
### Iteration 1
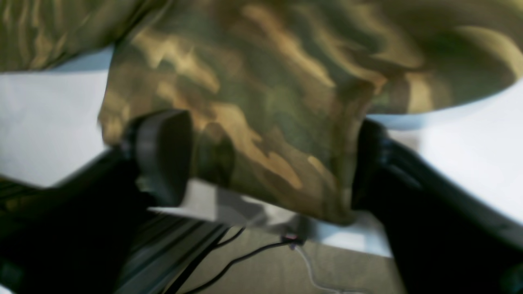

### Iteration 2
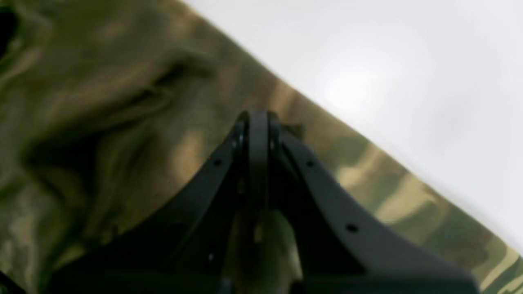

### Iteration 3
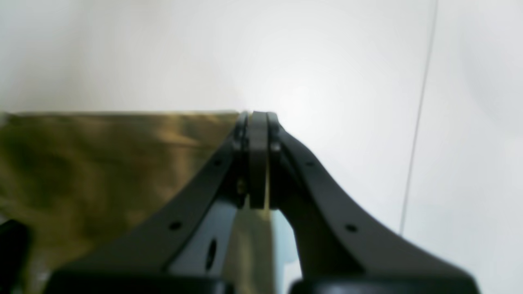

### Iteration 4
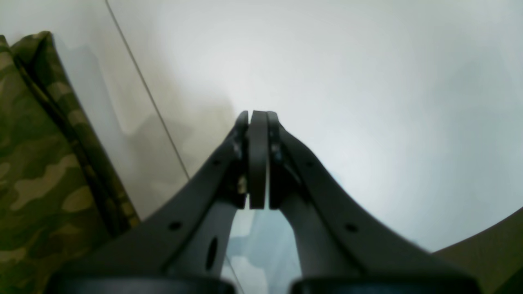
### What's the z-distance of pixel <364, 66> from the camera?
approx. 16.7cm

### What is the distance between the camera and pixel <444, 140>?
approx. 16.8cm

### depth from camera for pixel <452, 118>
approx. 16.6cm

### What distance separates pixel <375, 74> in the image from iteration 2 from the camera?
approx. 10.9cm

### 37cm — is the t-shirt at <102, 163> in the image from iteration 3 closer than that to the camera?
yes

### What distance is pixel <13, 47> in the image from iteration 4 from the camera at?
approx. 17.4cm

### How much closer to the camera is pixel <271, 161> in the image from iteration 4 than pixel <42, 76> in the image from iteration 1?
10.3cm

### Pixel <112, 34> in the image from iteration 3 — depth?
approx. 17.5cm

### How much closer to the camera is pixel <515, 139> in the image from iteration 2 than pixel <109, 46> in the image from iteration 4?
8.1cm

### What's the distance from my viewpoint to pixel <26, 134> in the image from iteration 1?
approx. 22.3cm

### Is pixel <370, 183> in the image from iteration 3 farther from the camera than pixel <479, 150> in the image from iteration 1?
yes

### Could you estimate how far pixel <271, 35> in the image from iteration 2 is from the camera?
approx. 12.0cm

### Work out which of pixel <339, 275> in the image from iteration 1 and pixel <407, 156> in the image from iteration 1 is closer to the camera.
pixel <407, 156> in the image from iteration 1

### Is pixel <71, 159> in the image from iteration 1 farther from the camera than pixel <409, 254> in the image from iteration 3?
yes

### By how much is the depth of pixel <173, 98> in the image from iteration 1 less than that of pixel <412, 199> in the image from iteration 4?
5.1cm

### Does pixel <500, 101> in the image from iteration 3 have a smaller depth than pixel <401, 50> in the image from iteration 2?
no

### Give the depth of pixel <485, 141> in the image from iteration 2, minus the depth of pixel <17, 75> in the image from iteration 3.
-8.1cm

